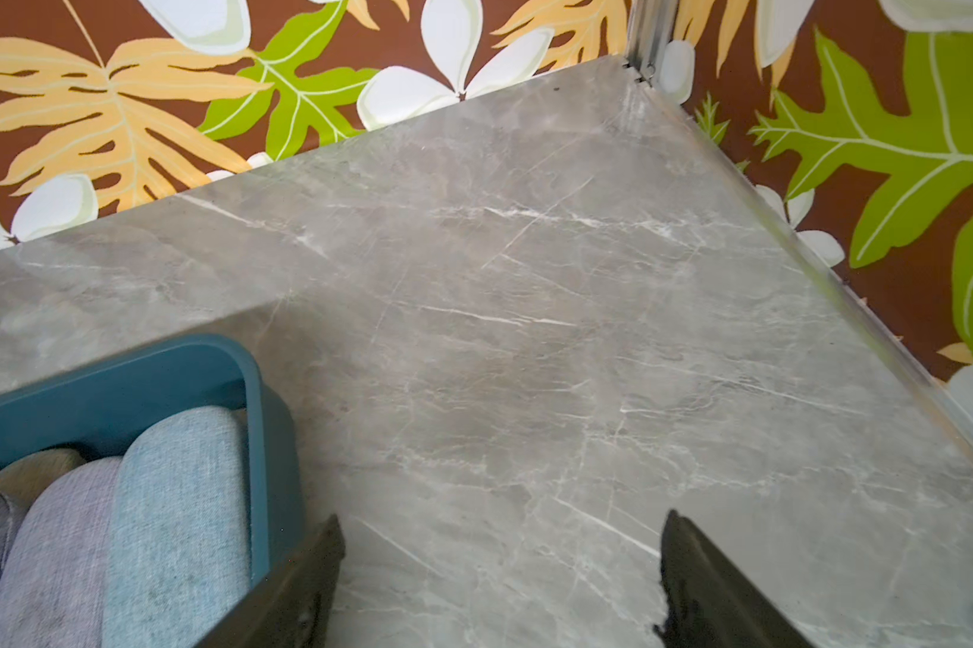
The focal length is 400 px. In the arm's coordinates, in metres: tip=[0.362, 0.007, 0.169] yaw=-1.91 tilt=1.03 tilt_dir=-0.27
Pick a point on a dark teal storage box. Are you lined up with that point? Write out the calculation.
Dark teal storage box: pixel (91, 408)
Spot straight below the gripper: (525, 569)
Gap right in the image ≈ -0.267 m
Gap up in the image ≈ 0.077 m
Image right, in the arm's axes = (cos(yaw), sin(yaw)) = (cos(-1.91), sin(-1.91)) = (-0.333, -0.943)
Image up, in the arm's axes = (-sin(yaw), cos(yaw)) = (0.943, -0.333)
Move = gap right × image right + gap up × image up = -0.267 × (-0.333, -0.943) + 0.077 × (0.943, -0.333) = (0.162, 0.226) m
Target = tip + move = (0.362, 0.007) + (0.162, 0.226) = (0.524, 0.233) m
Length of the move = √(0.162² + 0.226²) = 0.278 m
Lined up (within 0.02 m)? 0.278 ≥ 0.02, so no
